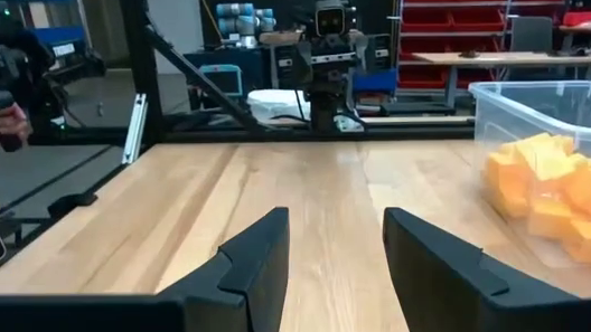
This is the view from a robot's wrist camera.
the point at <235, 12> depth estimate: 2706 mm
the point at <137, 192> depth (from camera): 561 mm
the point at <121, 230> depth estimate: 460 mm
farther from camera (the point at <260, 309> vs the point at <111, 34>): the point at <111, 34>
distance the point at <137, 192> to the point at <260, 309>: 542 mm
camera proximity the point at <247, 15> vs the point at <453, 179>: the point at <453, 179>
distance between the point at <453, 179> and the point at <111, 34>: 4623 mm
